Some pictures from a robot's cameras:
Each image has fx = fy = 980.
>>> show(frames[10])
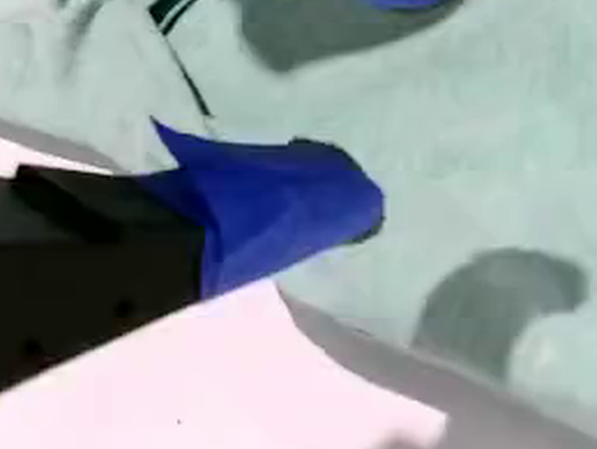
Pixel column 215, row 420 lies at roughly 6.5 inches from the camera.
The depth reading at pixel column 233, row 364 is 6.6 inches.
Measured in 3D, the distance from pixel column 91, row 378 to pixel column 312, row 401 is 1.7 inches.
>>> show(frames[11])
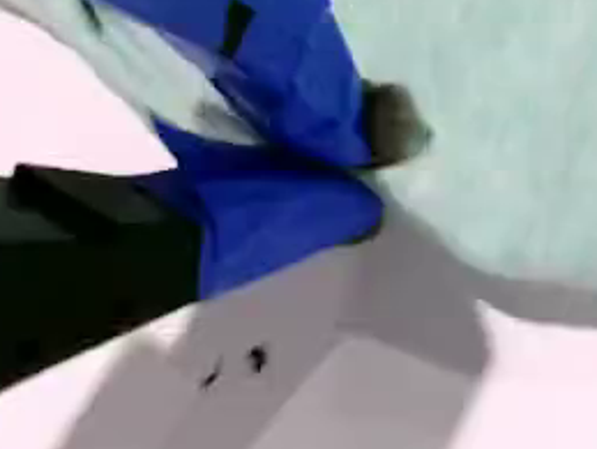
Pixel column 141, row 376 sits 5.3 inches from the camera.
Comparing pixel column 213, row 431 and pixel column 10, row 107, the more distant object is pixel column 10, row 107.
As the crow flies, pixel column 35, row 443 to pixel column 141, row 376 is 0.7 inches.
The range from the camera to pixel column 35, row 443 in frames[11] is 5.5 inches.
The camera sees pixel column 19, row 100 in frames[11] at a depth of 6.2 inches.
